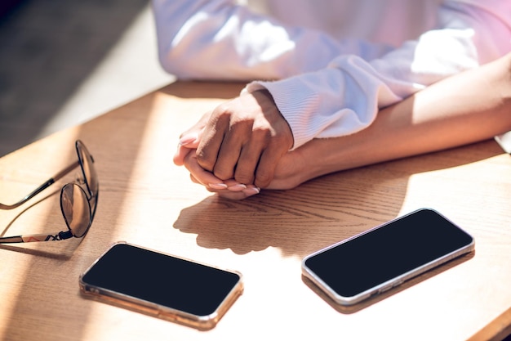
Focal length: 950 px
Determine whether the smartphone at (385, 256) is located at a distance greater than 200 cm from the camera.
no
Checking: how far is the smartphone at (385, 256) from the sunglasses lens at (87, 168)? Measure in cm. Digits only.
30.6
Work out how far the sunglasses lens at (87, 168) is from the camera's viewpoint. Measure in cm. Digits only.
91.3
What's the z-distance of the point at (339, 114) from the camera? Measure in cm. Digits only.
90.1
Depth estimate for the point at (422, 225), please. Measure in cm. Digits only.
82.2
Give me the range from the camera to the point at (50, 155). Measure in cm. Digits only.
97.0
